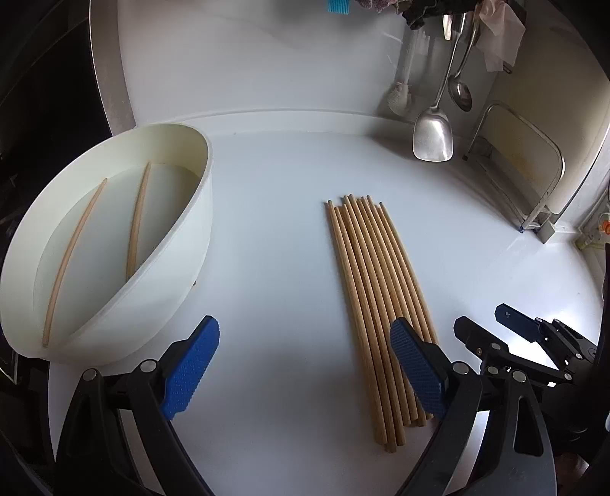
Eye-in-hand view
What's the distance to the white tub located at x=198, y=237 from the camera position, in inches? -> Measured from the camera, the white tub located at x=198, y=237 is 6.2 inches away.
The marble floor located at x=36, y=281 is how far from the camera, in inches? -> I'd need a view that shows the marble floor, and this one doesn't.
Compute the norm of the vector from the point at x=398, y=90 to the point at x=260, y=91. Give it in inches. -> The vector from the point at x=398, y=90 to the point at x=260, y=91 has a length of 9.3 inches.
